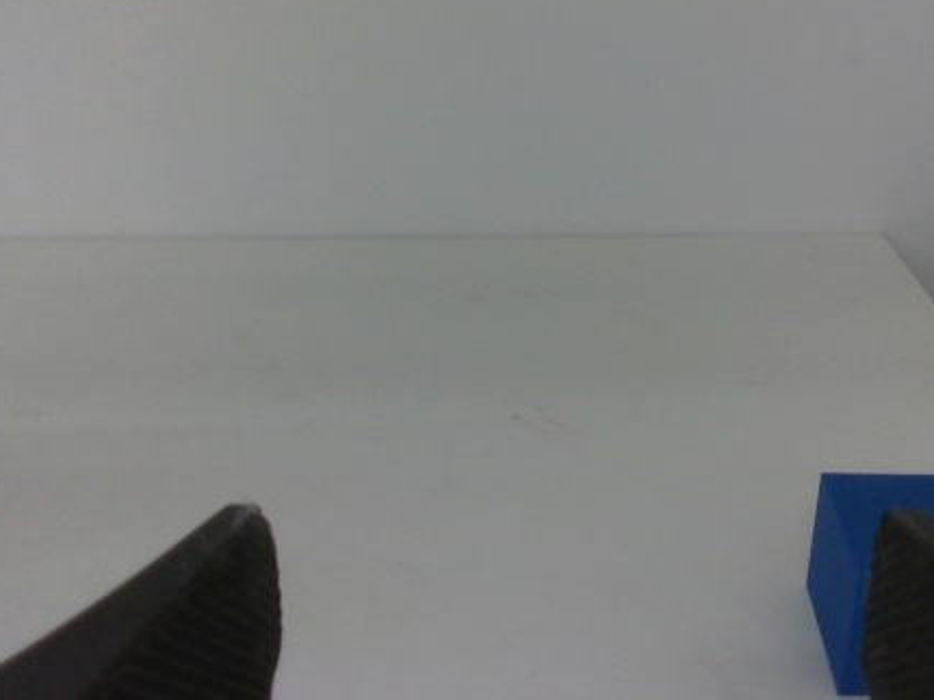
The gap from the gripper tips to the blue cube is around 22.6 centimetres.
